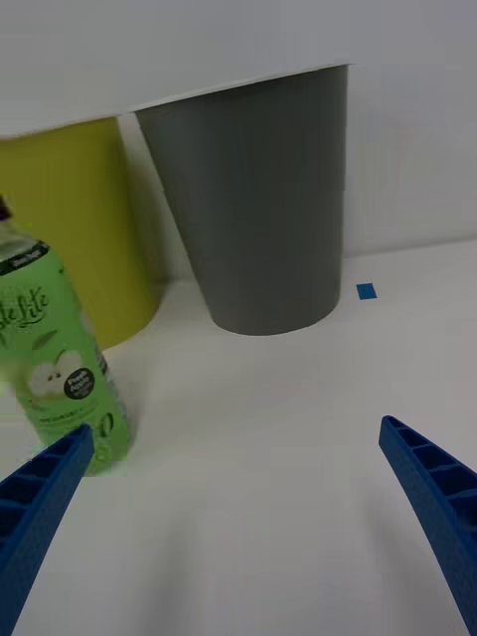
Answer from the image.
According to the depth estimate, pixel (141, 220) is 0.53 m from the camera.
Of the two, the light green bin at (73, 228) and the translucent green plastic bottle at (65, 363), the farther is the light green bin.
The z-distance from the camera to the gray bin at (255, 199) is 0.33 m.
